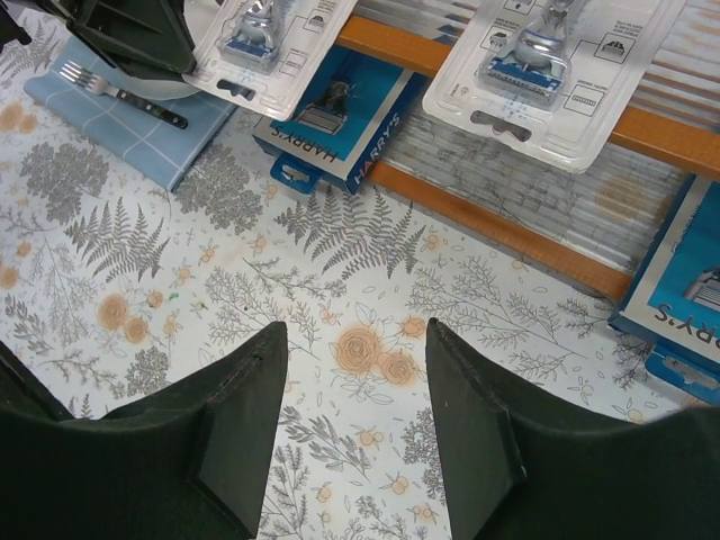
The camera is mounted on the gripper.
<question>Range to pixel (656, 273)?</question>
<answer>approx. 300 mm</answer>
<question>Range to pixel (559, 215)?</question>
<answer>approx. 385 mm</answer>
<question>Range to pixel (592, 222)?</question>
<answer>approx. 376 mm</answer>
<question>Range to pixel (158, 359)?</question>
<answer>approx. 463 mm</answer>
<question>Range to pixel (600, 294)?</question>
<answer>approx. 363 mm</answer>
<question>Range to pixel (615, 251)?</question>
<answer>approx. 363 mm</answer>
